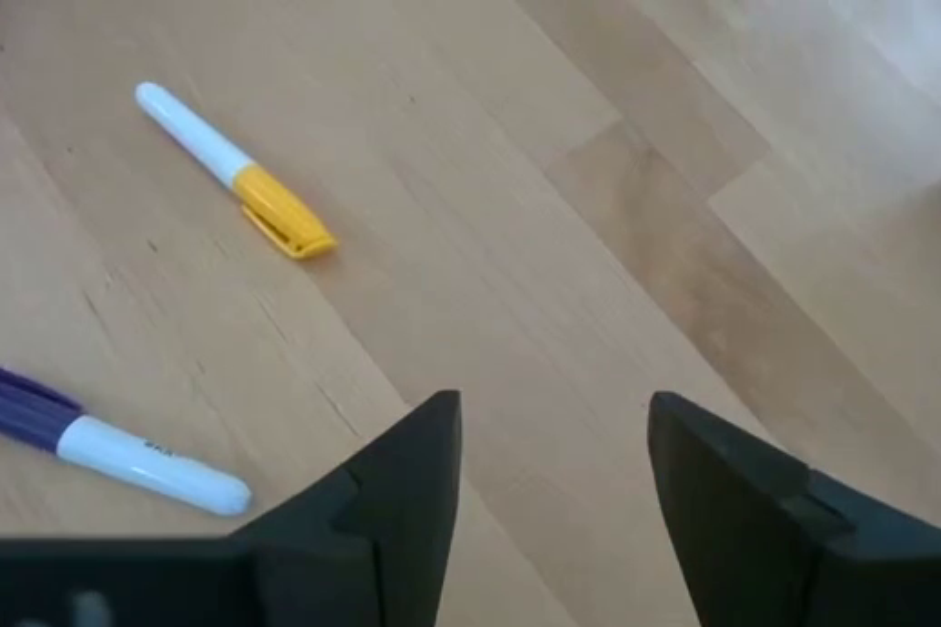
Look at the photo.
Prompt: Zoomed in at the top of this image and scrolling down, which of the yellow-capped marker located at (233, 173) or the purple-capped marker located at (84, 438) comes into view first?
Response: the yellow-capped marker

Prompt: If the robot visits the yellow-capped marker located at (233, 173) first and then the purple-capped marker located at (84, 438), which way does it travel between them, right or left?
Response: left

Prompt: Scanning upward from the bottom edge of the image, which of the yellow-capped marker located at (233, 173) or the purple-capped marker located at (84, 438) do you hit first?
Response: the purple-capped marker

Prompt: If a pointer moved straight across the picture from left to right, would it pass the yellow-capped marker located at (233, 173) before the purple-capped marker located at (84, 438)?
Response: no

